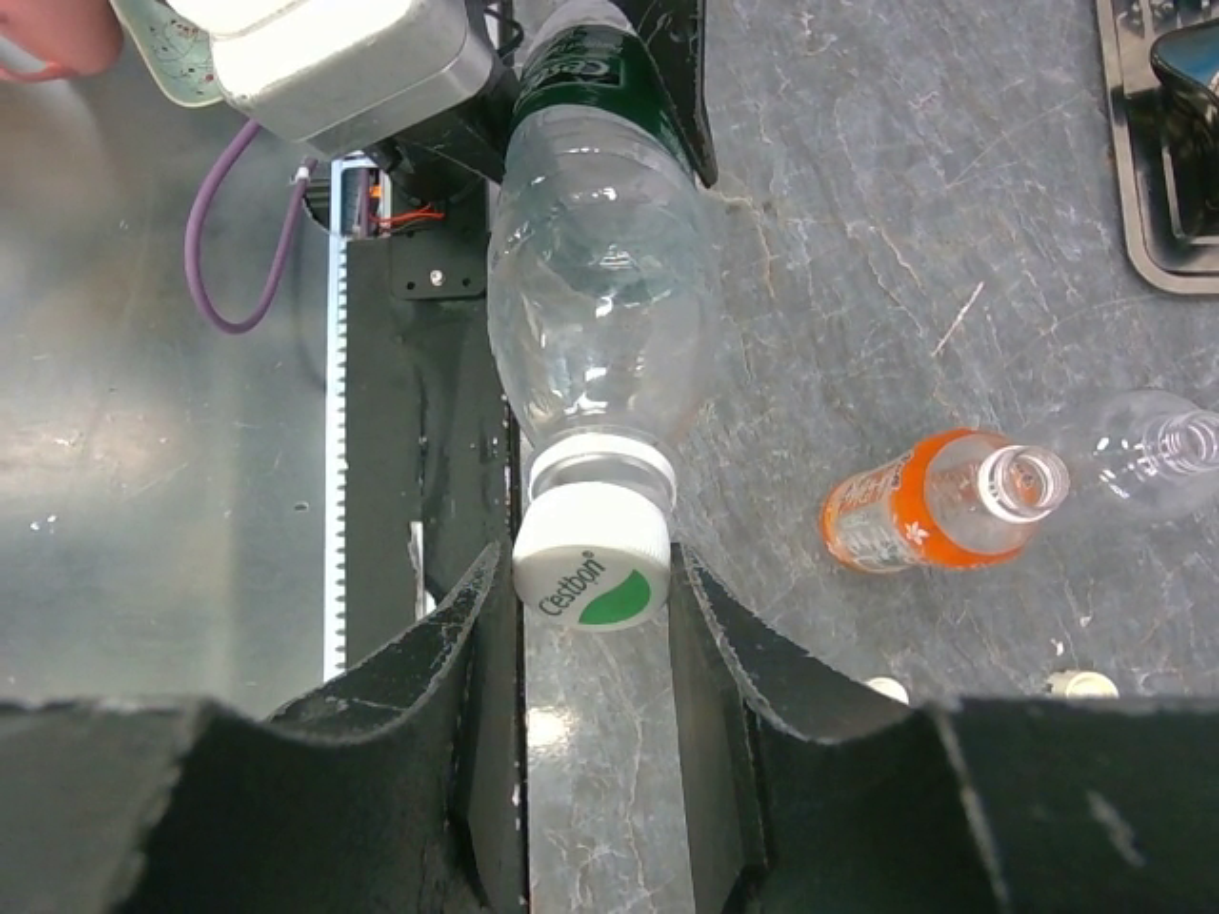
### An arm moving in from the image's right side grabs the first object it reaches horizontally. Which is it, the pink mug at (73, 37) or the white bottle cap at (591, 556)?
the white bottle cap

### In a y-up frame laid over the photo, is the y component of the offset vector from the pink mug at (73, 37) toward the orange bottle at (962, 499) negative or positive?
negative

### In the camera's view, should the gripper head right or left to get from the pink mug at (73, 37) to the orange bottle at (962, 499)?
right

### Which of the orange bottle at (962, 499) or the white bottle cap at (591, 556) could a straight wire from the camera reach using the shorter length?
the white bottle cap

### In the picture, if the white bottle cap at (591, 556) slid a little to the left, would the sideways gap between the white bottle cap at (591, 556) and the orange bottle at (962, 499) widen?
yes

